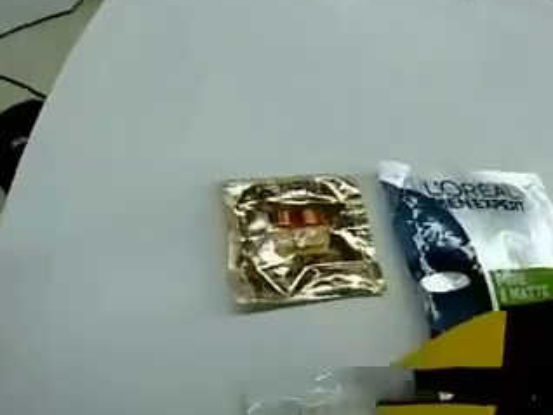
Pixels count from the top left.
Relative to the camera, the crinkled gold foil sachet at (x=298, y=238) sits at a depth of 15.6cm.
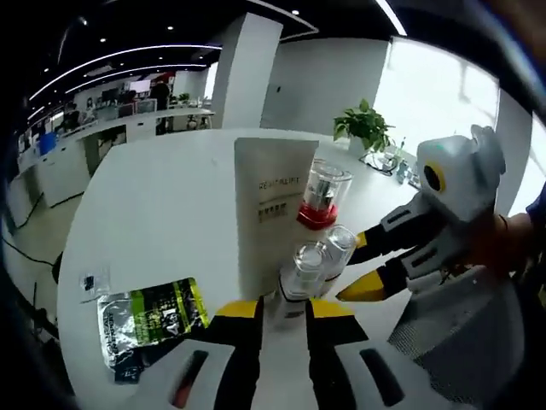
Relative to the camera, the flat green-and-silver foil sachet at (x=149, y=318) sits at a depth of 14.1cm.
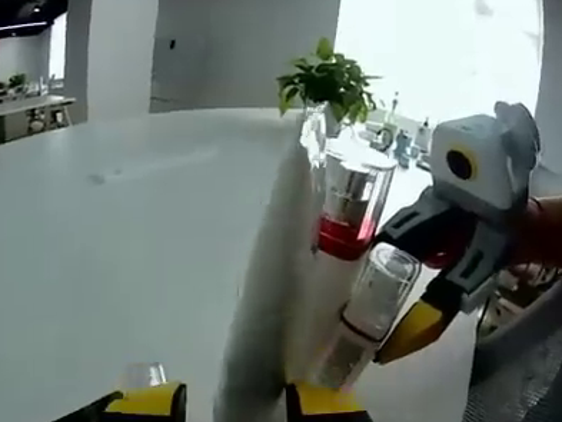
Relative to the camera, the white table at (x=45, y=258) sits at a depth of 25.2cm.
